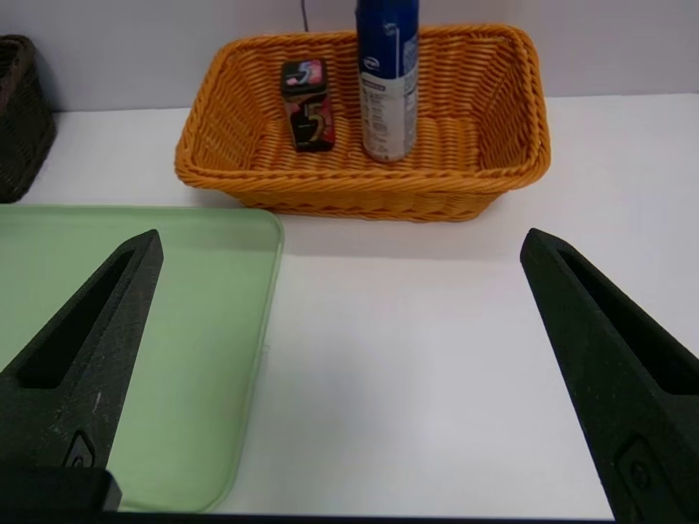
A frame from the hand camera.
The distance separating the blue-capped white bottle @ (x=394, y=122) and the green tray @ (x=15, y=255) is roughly 39.8 centimetres.
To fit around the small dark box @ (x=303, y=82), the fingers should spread 4.0 centimetres.
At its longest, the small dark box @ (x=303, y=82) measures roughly 8.4 centimetres.
